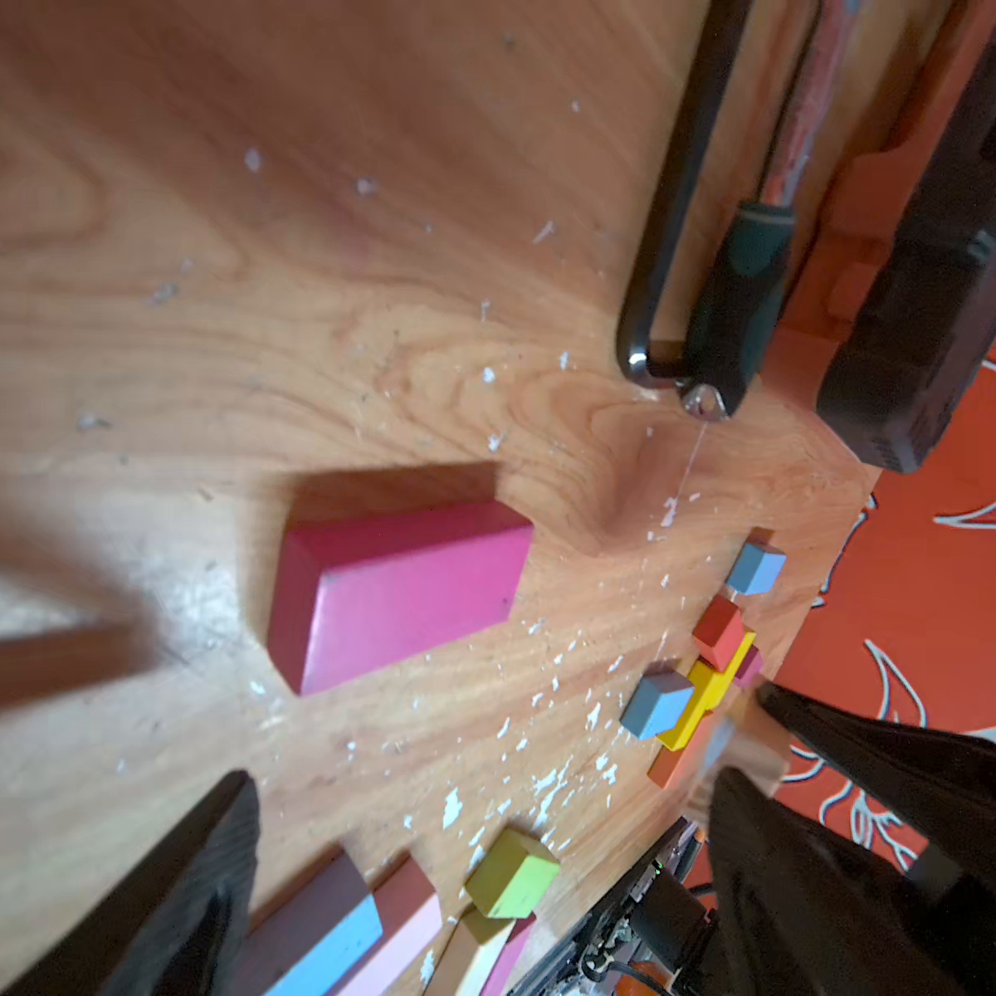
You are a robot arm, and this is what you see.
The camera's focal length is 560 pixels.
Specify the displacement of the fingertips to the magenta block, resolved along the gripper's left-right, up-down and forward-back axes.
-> left: 1.6 cm, up: 1.8 cm and forward: 2.9 cm
